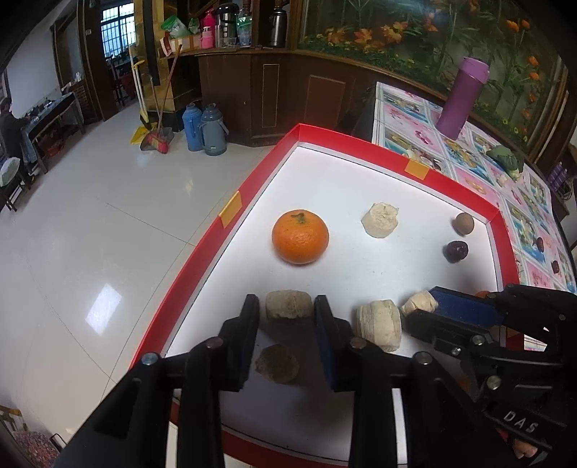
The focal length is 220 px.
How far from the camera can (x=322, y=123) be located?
1.314 m

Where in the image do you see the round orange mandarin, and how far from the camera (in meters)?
(300, 237), 0.127 meters

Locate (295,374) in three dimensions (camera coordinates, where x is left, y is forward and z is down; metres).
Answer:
(-0.005, 0.099, 0.066)

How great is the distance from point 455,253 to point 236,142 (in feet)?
5.343

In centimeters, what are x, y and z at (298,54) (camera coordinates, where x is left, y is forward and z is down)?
(-6.9, 96.4, -112.3)

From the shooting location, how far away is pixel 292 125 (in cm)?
141.8

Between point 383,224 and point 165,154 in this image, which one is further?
point 165,154

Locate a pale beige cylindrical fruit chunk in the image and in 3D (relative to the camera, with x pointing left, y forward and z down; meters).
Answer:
(289,305), at (-0.001, 0.109, 0.031)

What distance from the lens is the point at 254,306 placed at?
0.350ft

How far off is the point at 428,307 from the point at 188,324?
0.481 ft

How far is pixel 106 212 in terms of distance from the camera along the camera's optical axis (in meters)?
1.094

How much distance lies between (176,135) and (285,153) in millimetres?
1888

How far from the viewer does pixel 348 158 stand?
21.7cm

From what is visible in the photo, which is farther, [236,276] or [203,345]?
[236,276]

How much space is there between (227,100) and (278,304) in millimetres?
1544

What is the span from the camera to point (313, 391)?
102mm

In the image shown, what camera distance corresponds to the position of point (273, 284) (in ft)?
0.449

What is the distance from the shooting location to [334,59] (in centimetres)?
92.0
